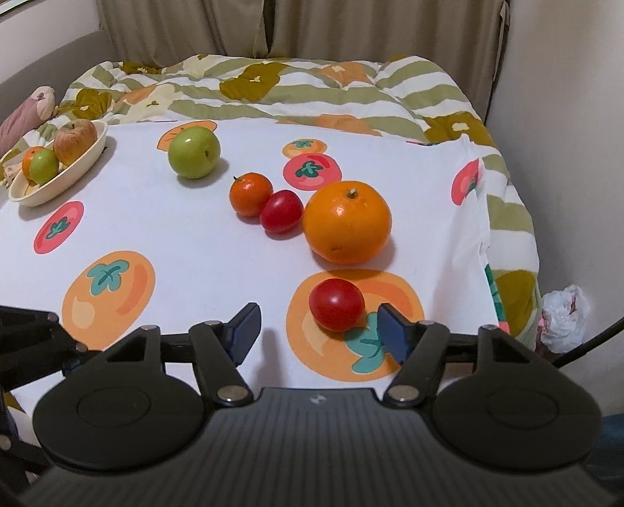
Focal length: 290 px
the cream bowl at (x=78, y=168) distance from the red tomato at (x=336, y=304) (cm) = 36
closer: the white cloth at (x=195, y=242) or pixel (x=389, y=69) = white cloth at (x=195, y=242)
the small tangerine at (x=250, y=194) / pixel (x=514, y=81) distance (cm) = 117
the green apple at (x=194, y=153) z distance from camera (cm) = 25
